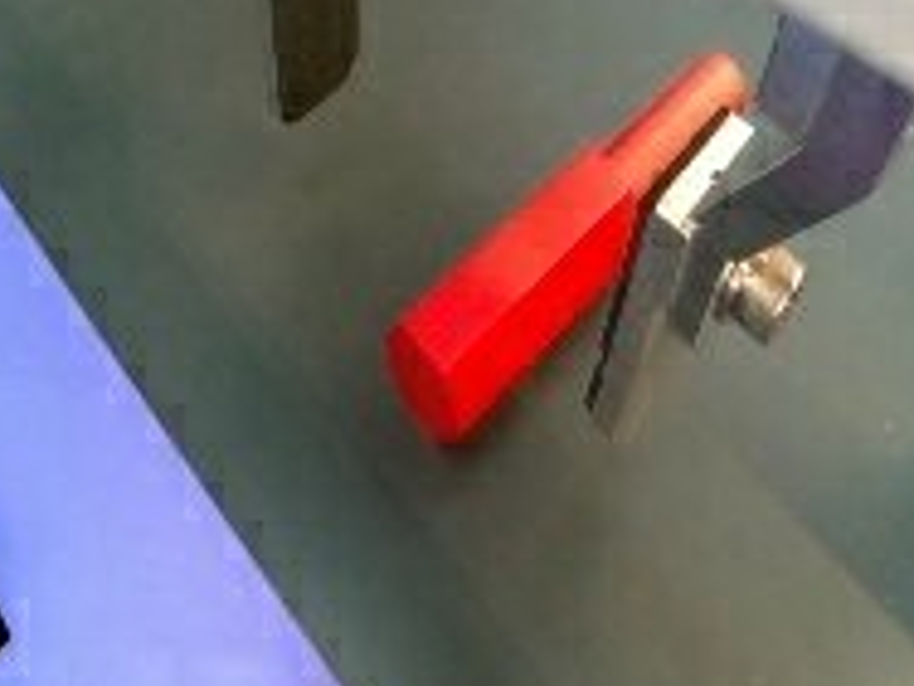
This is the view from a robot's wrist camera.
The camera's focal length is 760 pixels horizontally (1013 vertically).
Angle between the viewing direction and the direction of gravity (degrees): 36
